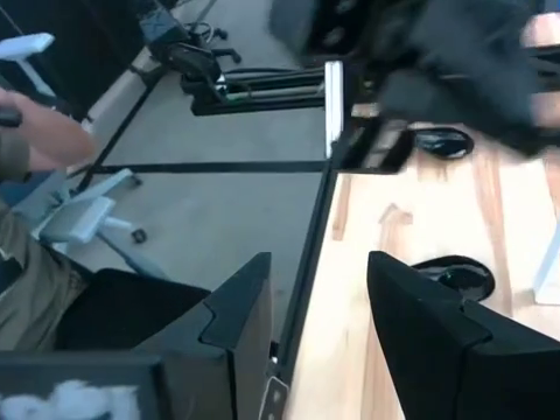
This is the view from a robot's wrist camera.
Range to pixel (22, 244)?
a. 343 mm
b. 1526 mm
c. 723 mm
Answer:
c. 723 mm
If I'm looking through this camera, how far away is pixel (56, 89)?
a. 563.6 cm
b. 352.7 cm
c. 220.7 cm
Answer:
c. 220.7 cm
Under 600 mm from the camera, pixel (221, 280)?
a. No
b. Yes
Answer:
a. No
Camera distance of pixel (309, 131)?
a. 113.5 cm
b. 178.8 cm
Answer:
b. 178.8 cm
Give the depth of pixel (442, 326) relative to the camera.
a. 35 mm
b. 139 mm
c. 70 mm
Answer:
c. 70 mm
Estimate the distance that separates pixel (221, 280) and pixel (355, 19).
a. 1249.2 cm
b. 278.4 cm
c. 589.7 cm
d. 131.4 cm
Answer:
d. 131.4 cm
